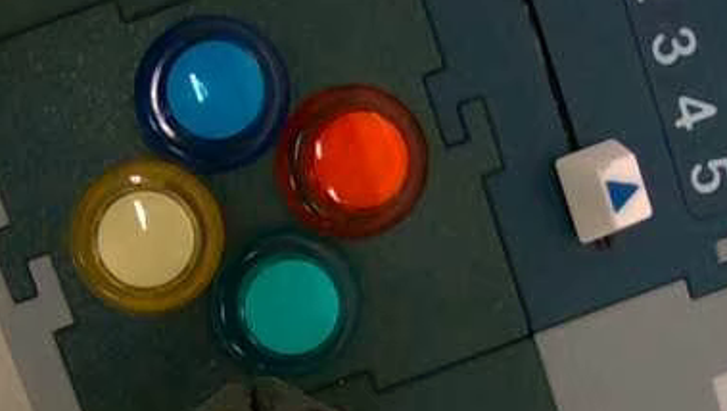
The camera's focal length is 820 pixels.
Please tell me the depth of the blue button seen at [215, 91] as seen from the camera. 16.6 cm
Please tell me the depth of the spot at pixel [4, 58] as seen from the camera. 16.4 cm
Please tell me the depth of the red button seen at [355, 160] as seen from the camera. 17.2 cm
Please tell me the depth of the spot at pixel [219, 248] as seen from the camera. 17.3 cm
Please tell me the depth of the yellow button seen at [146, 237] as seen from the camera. 16.4 cm
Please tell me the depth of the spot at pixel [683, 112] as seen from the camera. 19.8 cm
